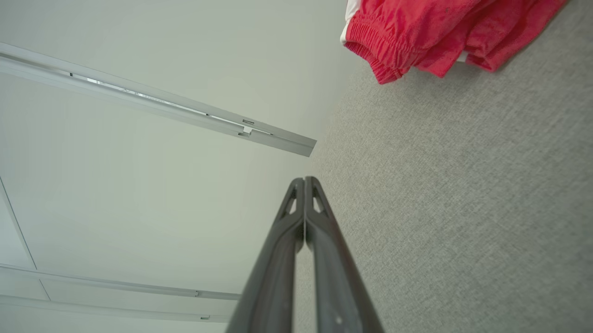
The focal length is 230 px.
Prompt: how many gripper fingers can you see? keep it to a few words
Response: two fingers

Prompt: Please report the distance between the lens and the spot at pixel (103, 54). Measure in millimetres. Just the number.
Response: 581

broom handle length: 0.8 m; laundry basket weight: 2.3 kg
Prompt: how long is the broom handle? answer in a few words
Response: 0.8 m

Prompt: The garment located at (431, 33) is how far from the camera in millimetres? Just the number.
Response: 136

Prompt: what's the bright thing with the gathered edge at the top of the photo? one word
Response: clothing

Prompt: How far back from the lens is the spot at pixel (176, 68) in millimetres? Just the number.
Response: 621

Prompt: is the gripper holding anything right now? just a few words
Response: no, nothing

